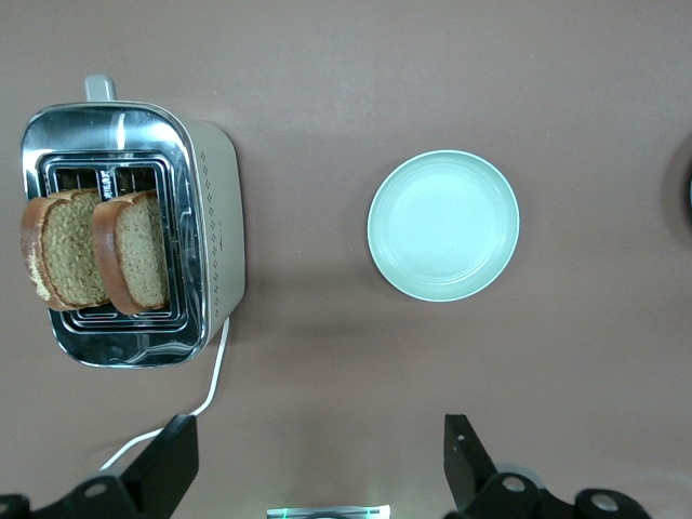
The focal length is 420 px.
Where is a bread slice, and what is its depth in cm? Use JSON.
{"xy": [56, 221], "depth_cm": 34.6}
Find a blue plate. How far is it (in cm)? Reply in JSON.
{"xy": [443, 221], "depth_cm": 56.1}
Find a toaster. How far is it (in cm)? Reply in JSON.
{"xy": [109, 145], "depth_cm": 36.1}
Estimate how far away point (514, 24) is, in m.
0.514
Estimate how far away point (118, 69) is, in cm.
51.6
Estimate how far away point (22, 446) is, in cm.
62.9
